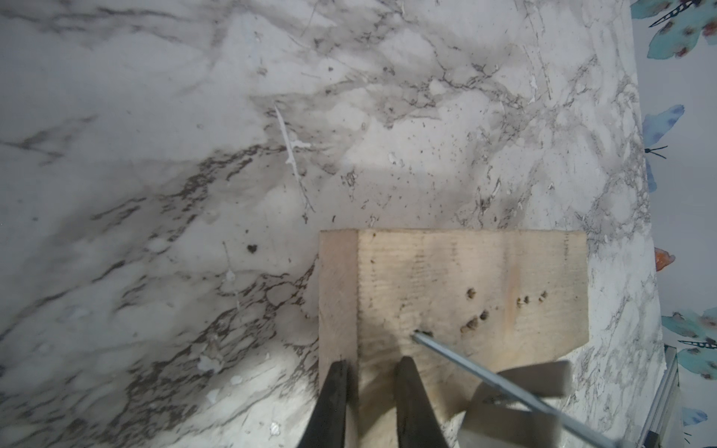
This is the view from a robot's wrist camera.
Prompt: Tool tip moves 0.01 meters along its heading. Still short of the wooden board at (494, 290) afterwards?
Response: yes

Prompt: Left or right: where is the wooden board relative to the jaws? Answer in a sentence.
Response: To bring the tool in line with the wooden board, nudge it right.

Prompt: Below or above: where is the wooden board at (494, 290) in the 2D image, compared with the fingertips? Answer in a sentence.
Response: The wooden board at (494, 290) appears above the fingertips in the 2D image.

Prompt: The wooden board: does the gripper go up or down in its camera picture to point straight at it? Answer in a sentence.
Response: Seen from the hand camera, aiming at the wooden board calls for a shift up.

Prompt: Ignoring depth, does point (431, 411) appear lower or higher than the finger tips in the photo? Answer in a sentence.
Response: In the photo, point (431, 411) appears lower than the finger tips.

